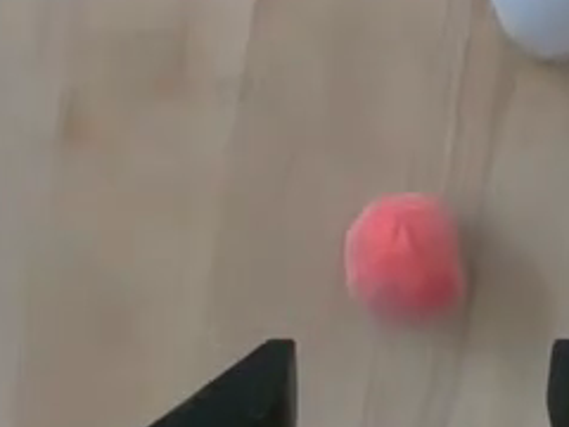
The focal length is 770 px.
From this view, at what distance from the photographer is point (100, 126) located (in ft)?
0.674

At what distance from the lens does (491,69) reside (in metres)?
0.198

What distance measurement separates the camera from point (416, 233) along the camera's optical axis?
182 mm

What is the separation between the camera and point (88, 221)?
0.206m

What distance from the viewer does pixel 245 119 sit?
203 millimetres

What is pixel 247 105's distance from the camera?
0.203 metres

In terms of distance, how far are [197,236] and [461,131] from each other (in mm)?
74

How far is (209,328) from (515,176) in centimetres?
9.0

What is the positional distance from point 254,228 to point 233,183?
0.013 meters

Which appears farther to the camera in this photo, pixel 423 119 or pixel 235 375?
pixel 423 119

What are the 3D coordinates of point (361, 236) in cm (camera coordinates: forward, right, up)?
(19.3, 2.0, -0.6)

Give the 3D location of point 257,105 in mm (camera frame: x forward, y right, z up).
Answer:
(203, -7, 28)

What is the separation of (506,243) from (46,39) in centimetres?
13.0

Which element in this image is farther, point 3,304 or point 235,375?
point 3,304

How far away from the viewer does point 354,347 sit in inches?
7.97

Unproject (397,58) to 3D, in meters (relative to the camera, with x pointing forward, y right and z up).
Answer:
(0.200, 0.030, 0.040)

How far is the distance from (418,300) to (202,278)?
0.187ft

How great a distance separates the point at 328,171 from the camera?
202 mm

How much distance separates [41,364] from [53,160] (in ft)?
0.176

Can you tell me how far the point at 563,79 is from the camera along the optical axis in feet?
0.647

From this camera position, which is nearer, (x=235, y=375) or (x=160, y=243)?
(x=235, y=375)
